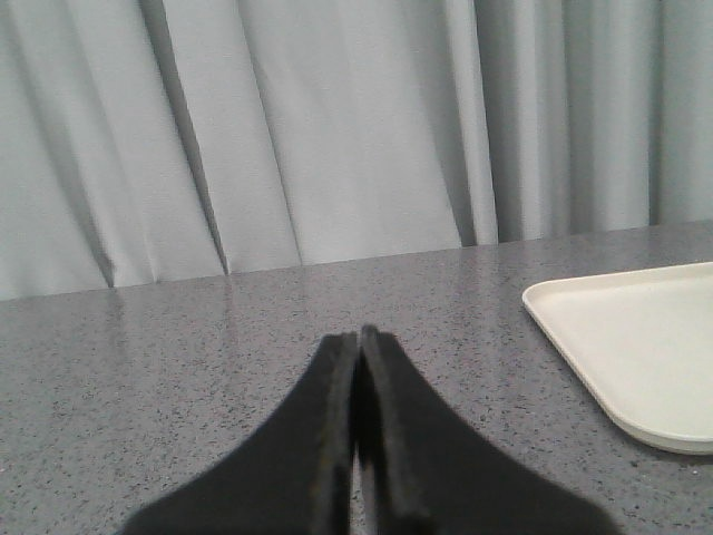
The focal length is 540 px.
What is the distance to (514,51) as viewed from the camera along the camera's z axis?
610 mm

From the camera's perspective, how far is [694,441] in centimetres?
24.6

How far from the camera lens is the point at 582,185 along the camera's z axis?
65.9cm

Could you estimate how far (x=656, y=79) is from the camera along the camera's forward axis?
62.7 centimetres

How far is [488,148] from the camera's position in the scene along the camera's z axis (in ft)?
2.073

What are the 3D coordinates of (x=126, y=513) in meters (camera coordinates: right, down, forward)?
(-0.112, 0.131, 0.267)

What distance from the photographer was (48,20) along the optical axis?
1.946 feet

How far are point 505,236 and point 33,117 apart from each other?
55.9 centimetres

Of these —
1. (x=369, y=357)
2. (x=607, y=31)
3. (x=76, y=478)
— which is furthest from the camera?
(x=607, y=31)

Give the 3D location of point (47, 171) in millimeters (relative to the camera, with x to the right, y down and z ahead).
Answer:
(-351, -81, 624)

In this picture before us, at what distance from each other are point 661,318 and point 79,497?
0.382m

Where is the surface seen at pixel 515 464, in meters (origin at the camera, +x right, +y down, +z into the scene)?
(0.020, 0.028, 0.069)

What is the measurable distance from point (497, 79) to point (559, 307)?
306 millimetres

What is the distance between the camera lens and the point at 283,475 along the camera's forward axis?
0.214 ft

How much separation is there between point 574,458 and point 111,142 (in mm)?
569

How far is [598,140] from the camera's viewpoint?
633 millimetres

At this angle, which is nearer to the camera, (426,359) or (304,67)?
(426,359)

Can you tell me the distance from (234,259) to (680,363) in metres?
0.467

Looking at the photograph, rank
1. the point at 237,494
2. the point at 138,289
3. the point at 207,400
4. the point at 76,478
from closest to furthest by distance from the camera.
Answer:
the point at 237,494, the point at 76,478, the point at 207,400, the point at 138,289

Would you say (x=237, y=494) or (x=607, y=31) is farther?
(x=607, y=31)

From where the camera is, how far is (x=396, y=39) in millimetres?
583

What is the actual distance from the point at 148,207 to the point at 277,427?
59.5cm
